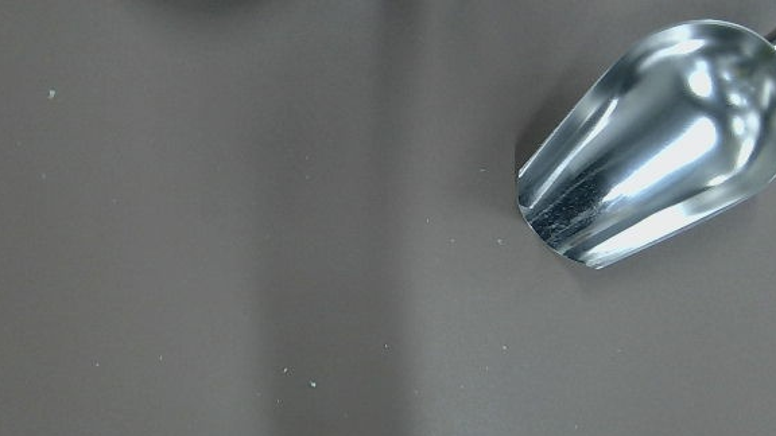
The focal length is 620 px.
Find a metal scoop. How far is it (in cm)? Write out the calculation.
Pixel: (687, 127)
Edge pixels: (635, 45), (718, 211)
Size in the image = √((718 − 635)² + (211 − 45)²) = 186 px
Physical size ≈ 9.9 cm
Distance = focal length × physical size / size in the image = 620 × 9.9 / 186 = 33.0 cm
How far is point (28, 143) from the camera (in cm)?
39.9
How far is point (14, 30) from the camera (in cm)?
39.8
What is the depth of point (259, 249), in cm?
38.4
